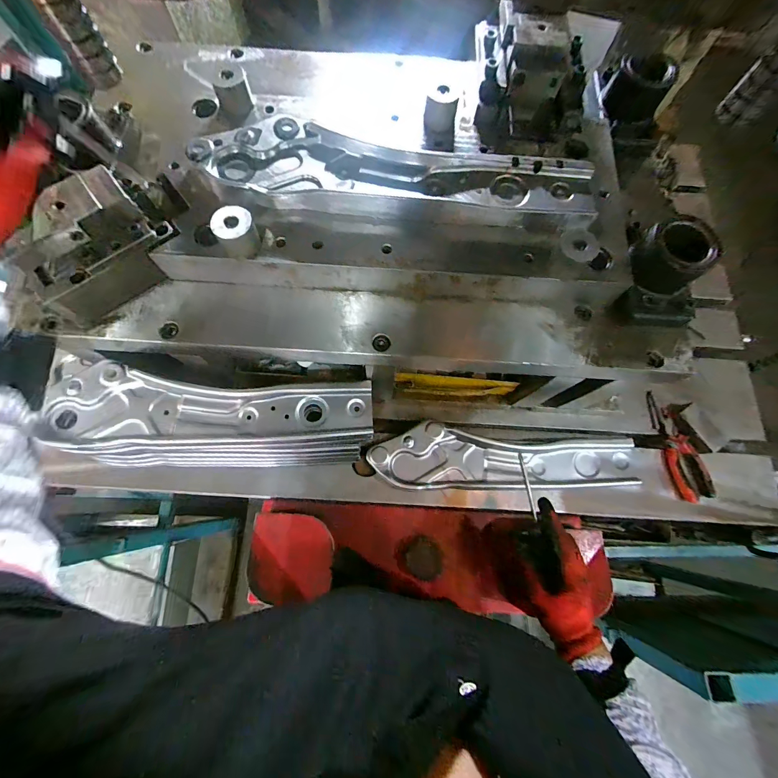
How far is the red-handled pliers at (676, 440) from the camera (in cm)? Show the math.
Edges: (651, 391), (684, 500)
Real span across the line of sight ≈ 20.1 cm
Span in the image = sqrt((684 - 651)^2 + (500 - 391)^2) = 114 px
Focal length ≈ 360 px
Depth = focal length * real span / span in the image = 360 * 20.1 / 114 = 63.5 cm
